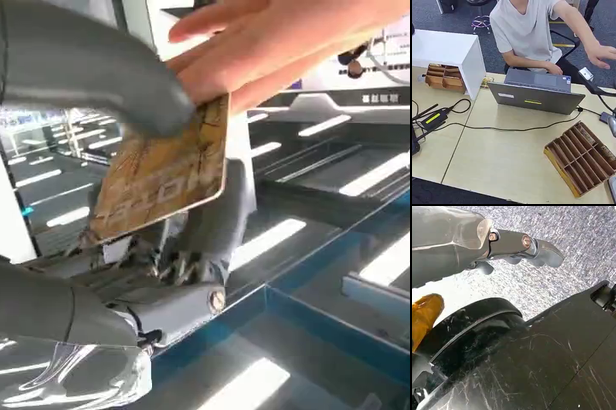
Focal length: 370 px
More than 430 cm between the camera and the surface at <268, 335>? No
Measure the surface at <260, 389> to the surface at <141, 23>, straight line. About 278 cm
which one closer to camera, the surface at <298, 316> or the surface at <141, 23>? The surface at <298, 316>
Please give distance of the surface at <235, 143> from the surface at <375, 281>. About 191 cm
How far from the surface at <268, 335> is the surface at <306, 283>? About 58 cm
Which lies at the greater depth: the surface at <260, 389> or the surface at <375, 281>? The surface at <375, 281>
what depth is the surface at <235, 143> at About 369 cm
